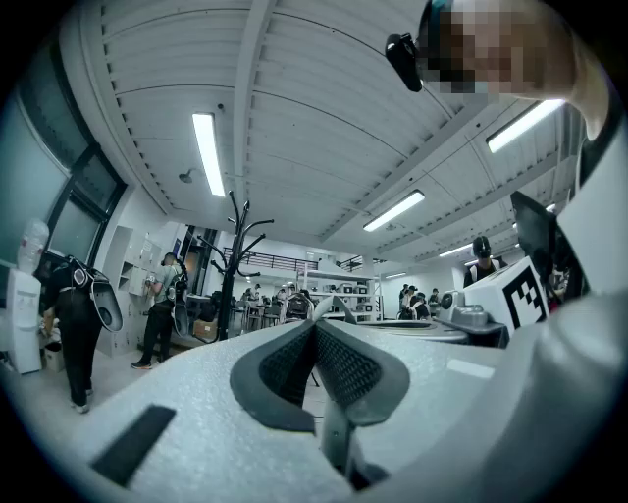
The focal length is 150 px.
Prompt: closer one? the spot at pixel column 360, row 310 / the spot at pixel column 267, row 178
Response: The spot at pixel column 267, row 178.

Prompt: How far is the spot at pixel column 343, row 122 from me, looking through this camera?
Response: 1.22m.

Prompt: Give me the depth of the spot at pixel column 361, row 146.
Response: 1.47m.

